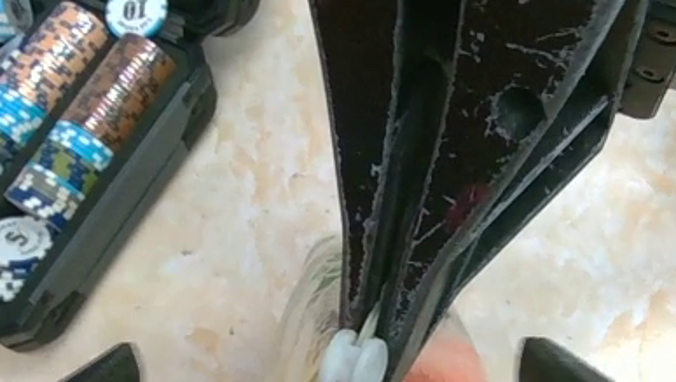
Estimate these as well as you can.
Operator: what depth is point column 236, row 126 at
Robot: Approximately 502 mm
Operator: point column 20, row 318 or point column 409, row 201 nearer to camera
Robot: Point column 409, row 201
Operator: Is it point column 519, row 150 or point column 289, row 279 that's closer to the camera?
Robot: Point column 519, row 150
